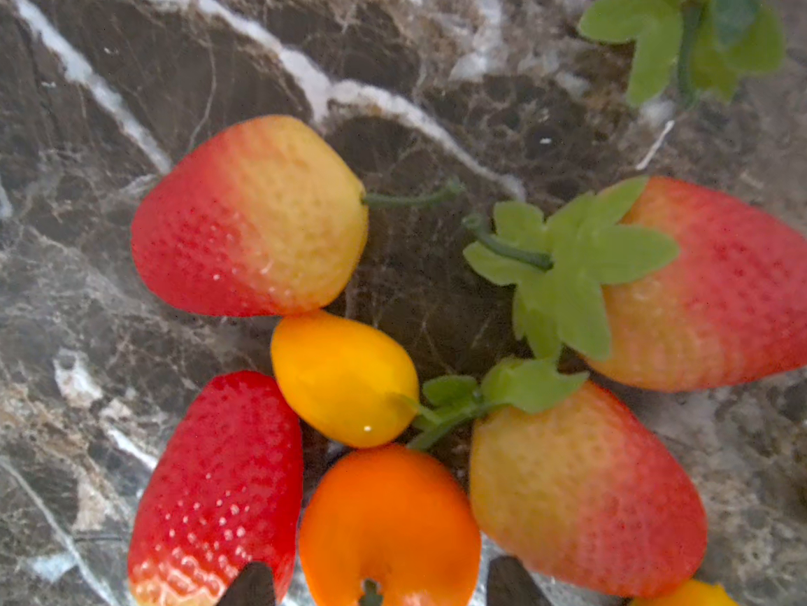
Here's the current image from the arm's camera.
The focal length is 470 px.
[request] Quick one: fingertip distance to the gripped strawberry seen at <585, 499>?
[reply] 44 millimetres.
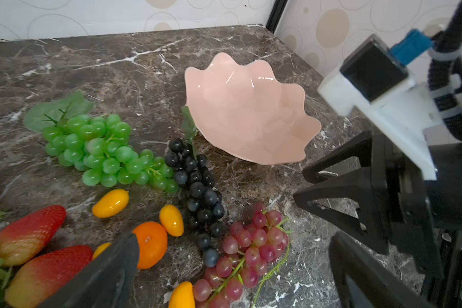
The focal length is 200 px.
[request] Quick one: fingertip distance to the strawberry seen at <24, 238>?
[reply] 225 millimetres.
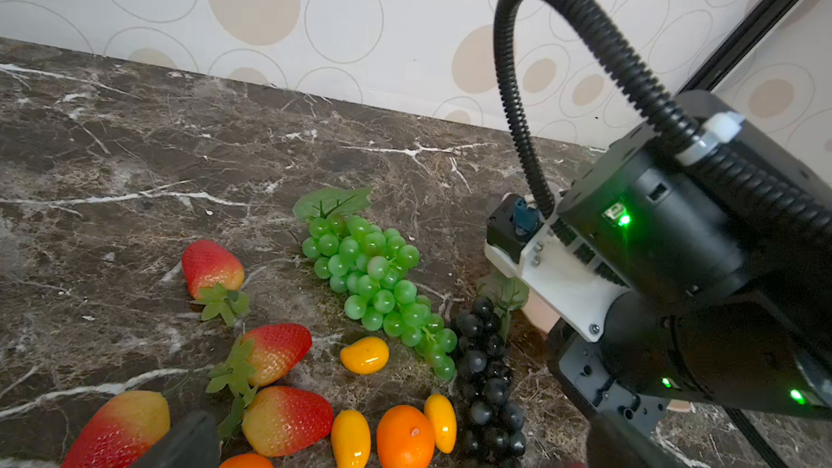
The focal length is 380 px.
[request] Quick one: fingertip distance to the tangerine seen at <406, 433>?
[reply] 194 millimetres.
